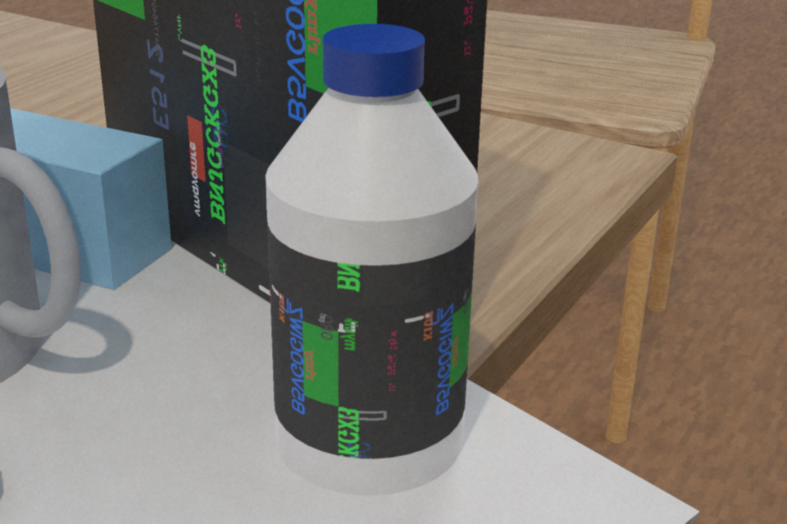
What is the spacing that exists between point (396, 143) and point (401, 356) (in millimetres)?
66

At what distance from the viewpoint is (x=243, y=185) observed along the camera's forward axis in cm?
46.4

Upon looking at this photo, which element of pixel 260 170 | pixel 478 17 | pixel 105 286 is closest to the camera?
pixel 478 17

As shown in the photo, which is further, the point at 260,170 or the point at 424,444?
the point at 260,170

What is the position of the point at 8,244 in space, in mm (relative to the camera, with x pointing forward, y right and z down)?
(409, -140, -6)

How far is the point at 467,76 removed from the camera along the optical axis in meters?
0.410

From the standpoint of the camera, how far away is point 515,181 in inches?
23.71

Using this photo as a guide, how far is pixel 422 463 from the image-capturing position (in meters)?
0.369

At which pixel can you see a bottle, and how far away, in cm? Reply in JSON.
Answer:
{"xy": [370, 274], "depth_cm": 33.0}

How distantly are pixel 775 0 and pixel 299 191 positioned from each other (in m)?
3.631

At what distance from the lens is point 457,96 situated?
0.410m

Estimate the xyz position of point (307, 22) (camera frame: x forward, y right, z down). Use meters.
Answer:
(0.398, -0.030, -0.085)

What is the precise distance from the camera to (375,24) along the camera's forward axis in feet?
1.124

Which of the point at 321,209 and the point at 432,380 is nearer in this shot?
the point at 321,209

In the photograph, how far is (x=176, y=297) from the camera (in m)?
0.481

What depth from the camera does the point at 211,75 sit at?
0.456 meters

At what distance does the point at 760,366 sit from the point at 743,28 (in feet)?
6.245

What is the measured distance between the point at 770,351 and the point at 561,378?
13.62 inches
